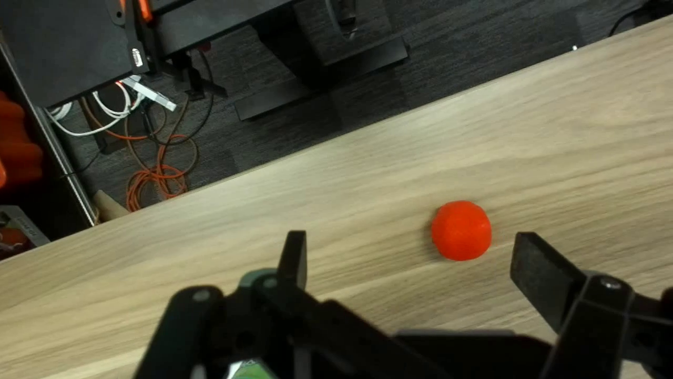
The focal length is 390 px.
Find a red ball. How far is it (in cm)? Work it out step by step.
Location: (461, 224)
Edge pixels: (431, 230), (491, 230)
Apparent size = 491 - 431 = 60 px
Actual size ≈ 4.2 cm
Depth = focal length * actual size / apparent size = 390 * 4.2 / 60 = 27.3 cm
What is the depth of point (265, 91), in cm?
135.3
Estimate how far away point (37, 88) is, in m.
0.46
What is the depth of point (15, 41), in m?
0.46
